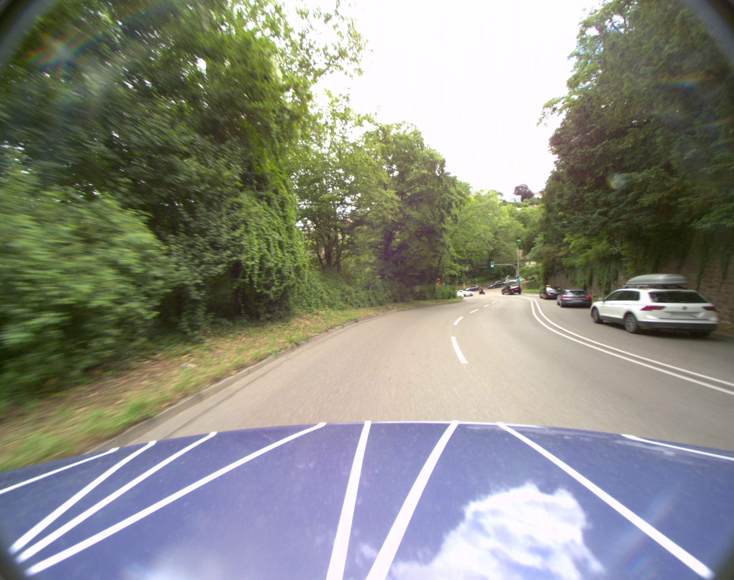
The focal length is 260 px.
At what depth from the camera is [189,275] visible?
516 cm

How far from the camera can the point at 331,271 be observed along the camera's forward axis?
15858mm

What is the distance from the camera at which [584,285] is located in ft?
97.8

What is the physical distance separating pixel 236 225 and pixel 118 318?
119 inches

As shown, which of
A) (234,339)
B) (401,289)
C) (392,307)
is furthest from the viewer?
(401,289)

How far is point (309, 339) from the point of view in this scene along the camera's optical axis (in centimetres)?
749

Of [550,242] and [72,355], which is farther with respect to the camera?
[550,242]

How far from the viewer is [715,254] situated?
9.73 m

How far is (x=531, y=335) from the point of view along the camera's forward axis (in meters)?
9.10

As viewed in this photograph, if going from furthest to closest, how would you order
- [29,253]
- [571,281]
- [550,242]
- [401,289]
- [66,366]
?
[550,242] > [571,281] > [401,289] > [66,366] > [29,253]

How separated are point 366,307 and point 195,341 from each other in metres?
11.1

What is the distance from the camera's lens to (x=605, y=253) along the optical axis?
2042 cm

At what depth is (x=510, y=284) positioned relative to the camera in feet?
240

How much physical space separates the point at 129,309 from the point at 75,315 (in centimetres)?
91

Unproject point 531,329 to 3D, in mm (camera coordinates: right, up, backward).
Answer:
(6595, -1476, -10401)

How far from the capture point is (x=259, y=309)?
7661 mm

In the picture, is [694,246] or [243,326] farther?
[694,246]

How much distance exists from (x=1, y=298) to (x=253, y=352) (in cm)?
387

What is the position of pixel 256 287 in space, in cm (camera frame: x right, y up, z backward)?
(-323, 16, -741)

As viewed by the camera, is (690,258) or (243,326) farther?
(690,258)

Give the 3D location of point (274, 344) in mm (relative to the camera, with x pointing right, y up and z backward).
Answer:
(-2431, -1331, -6674)

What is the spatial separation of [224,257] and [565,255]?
44691 millimetres

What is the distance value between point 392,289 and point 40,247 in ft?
62.4
